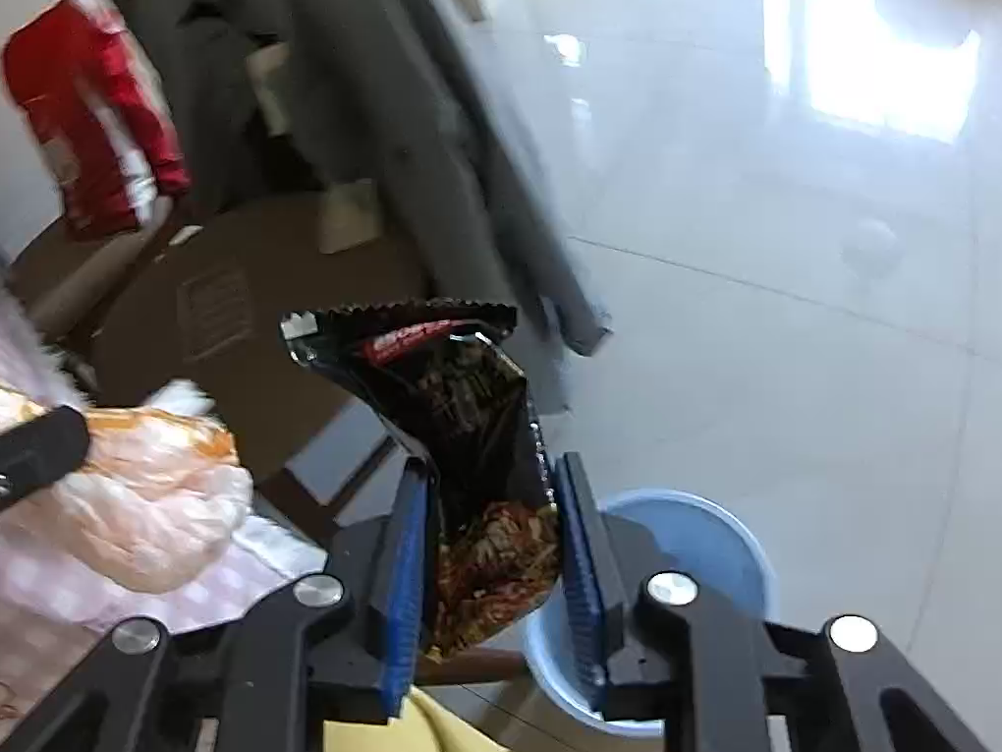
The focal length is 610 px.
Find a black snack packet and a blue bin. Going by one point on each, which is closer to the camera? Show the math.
Black snack packet: at (429, 364), depth ≈ 11.9 cm
Blue bin: at (702, 542), depth ≈ 56.6 cm
Comparison: 11.9 < 56.6
Answer: black snack packet
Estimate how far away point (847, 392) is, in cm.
82.0
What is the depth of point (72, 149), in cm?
81.7
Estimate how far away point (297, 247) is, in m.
0.712
